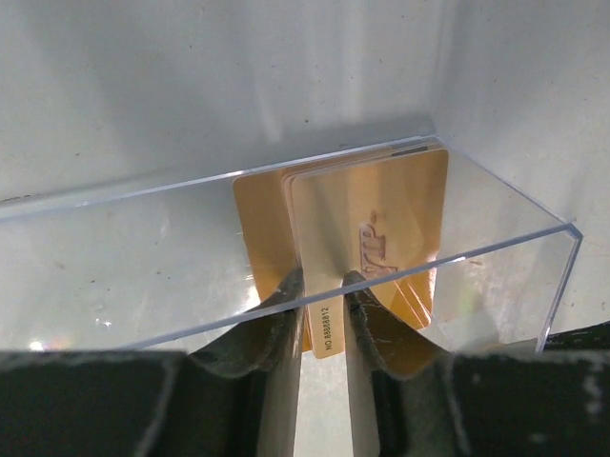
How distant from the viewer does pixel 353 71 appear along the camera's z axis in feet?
0.40

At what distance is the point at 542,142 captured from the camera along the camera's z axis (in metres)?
0.15

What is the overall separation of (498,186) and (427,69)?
61mm

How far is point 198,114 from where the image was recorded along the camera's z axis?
11.7 centimetres

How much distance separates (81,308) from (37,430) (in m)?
0.13

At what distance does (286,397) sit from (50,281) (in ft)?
0.32

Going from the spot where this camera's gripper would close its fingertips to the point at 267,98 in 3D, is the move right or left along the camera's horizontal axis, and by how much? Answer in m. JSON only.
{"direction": "left", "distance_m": 0.018}

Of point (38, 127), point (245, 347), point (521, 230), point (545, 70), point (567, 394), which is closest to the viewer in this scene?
point (567, 394)

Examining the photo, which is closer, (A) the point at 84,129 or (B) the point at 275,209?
(A) the point at 84,129

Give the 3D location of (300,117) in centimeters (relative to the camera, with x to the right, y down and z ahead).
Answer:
(-0.1, -3.4, 12.5)

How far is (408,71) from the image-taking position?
12.5cm

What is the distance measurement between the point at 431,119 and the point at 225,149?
6.8cm

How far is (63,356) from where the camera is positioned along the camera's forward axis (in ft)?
0.12

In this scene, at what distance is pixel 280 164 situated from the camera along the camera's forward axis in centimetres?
13.1

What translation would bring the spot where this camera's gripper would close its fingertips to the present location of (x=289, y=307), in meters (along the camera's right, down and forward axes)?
(-0.011, 0.001, -0.044)

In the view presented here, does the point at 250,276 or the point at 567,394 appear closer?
the point at 567,394

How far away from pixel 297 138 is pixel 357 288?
0.163ft

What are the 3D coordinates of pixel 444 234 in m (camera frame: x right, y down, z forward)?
(0.056, 0.002, 0.161)

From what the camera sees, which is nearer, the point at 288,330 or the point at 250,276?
the point at 288,330

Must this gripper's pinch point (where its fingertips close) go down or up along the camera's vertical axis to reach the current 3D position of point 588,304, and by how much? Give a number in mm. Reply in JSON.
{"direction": "down", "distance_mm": 24}

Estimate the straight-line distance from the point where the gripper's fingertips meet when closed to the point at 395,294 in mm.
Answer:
41

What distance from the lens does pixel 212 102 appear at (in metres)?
0.12

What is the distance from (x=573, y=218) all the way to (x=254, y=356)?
0.558 ft

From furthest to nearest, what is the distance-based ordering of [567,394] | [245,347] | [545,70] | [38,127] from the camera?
1. [545,70]
2. [38,127]
3. [245,347]
4. [567,394]

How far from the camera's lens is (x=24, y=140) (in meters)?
0.11

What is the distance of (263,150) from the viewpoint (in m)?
0.13

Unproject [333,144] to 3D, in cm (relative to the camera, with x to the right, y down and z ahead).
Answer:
(0.9, -2.7, 13.2)
